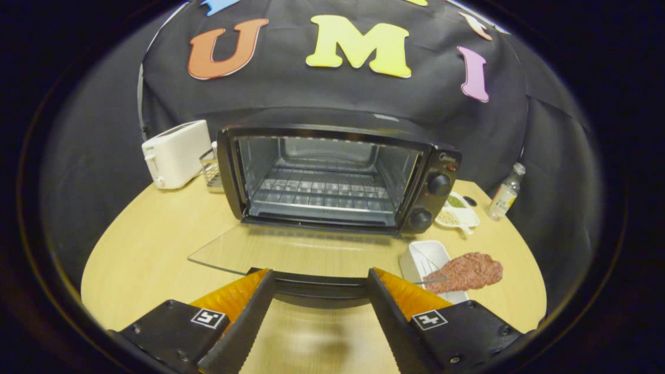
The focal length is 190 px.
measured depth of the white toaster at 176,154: 35.1 centimeters
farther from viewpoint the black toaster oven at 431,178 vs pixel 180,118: pixel 180,118
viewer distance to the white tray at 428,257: 26.6 centimeters
